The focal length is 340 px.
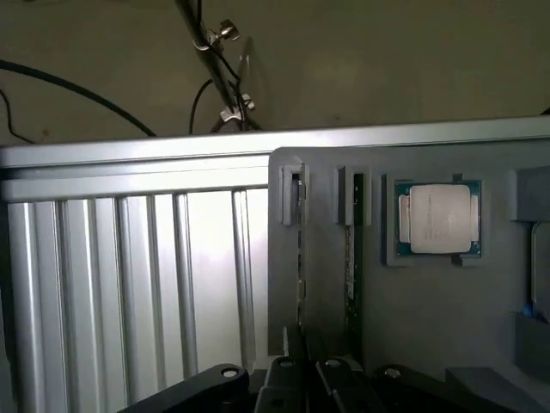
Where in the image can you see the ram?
(301, 258)

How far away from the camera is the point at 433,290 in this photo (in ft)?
0.716

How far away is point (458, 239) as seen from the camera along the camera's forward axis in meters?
0.206

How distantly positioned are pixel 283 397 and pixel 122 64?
1.215 m

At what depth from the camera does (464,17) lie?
108.9cm

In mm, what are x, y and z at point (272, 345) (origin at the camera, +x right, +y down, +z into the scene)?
(-1, 87, 218)

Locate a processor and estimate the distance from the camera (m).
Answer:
(438,218), 0.205 m

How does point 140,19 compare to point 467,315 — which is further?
point 140,19

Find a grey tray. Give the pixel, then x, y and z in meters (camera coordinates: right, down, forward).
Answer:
(429, 317), at (0.101, 0.070, 0.219)

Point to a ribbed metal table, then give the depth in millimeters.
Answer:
[129,276], 228 millimeters

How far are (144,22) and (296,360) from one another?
4.068 ft

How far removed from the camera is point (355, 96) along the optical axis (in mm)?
1077

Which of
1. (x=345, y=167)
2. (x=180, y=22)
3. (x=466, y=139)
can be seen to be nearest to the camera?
(x=345, y=167)

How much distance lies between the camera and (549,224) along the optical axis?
0.651 ft

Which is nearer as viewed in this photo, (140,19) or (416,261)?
(416,261)

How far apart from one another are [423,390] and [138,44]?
1238 millimetres

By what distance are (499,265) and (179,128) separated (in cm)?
100.0

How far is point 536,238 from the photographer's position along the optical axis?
0.684ft

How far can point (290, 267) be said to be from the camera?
0.214m

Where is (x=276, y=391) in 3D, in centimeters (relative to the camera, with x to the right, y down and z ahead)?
(0.1, 4.8, 9.0)

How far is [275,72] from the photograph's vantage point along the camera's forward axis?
3.522 ft
